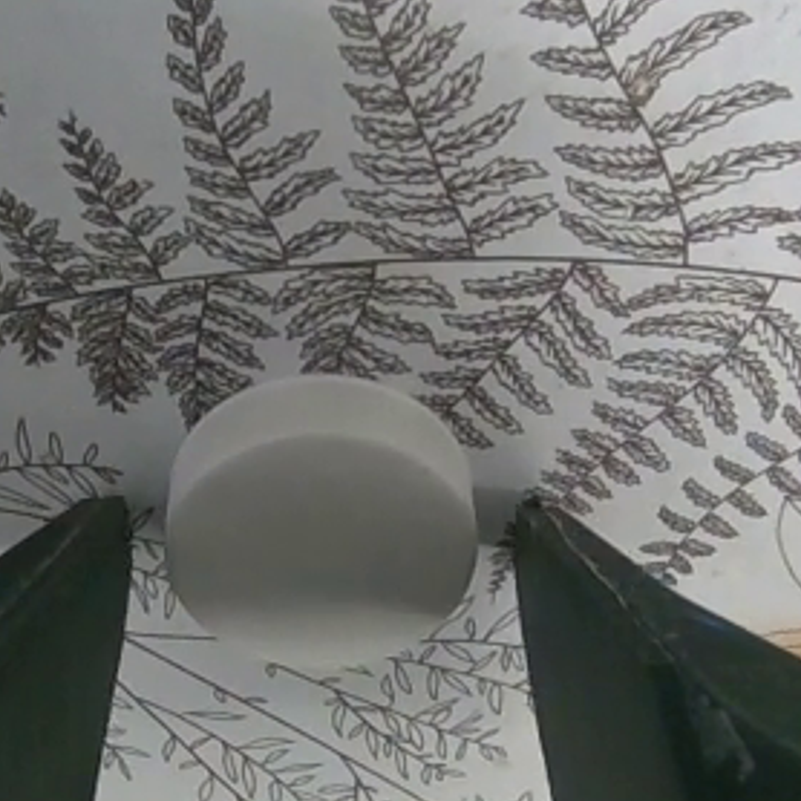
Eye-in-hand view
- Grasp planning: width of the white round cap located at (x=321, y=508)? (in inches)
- 1.5 in wide.
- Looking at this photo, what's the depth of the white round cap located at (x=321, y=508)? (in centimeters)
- Looks like 13.4 cm.
